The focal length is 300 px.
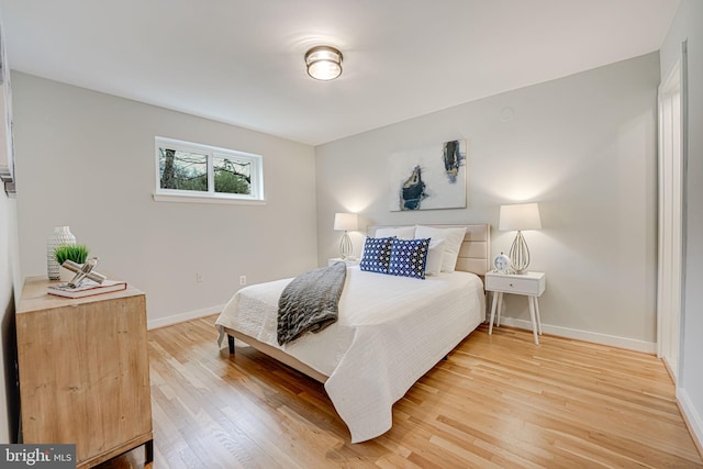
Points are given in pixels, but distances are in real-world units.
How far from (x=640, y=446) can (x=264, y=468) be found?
5.94ft

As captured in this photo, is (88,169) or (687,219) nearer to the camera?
(687,219)

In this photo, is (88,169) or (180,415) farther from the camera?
(88,169)

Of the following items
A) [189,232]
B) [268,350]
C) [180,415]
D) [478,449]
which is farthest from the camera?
[189,232]

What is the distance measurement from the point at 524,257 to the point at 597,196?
0.80m

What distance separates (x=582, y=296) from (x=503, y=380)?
4.27 feet

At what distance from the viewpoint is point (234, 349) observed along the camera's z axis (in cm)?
259

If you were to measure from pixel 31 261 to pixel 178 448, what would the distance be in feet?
7.33

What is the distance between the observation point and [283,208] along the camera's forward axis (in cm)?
447

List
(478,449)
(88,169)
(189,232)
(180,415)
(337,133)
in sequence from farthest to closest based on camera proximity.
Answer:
1. (337,133)
2. (189,232)
3. (88,169)
4. (180,415)
5. (478,449)

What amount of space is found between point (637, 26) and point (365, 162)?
2847 millimetres

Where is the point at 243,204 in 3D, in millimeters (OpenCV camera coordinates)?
(-1425, -391, 3949)

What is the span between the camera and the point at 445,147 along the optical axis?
344cm

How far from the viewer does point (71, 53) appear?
2203 millimetres

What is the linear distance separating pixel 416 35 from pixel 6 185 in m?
2.47

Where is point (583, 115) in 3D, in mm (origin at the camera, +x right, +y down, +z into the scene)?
(2060, -1052, 2658)

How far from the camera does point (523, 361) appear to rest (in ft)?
7.71

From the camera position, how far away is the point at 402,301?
2.04 meters

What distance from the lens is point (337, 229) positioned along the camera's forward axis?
13.7 feet

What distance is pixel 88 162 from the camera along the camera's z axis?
2.78 m

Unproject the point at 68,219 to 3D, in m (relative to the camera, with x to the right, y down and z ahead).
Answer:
(-2.53, -0.14, 2.69)

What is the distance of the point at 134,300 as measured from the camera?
1352mm

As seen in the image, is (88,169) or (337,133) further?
(337,133)
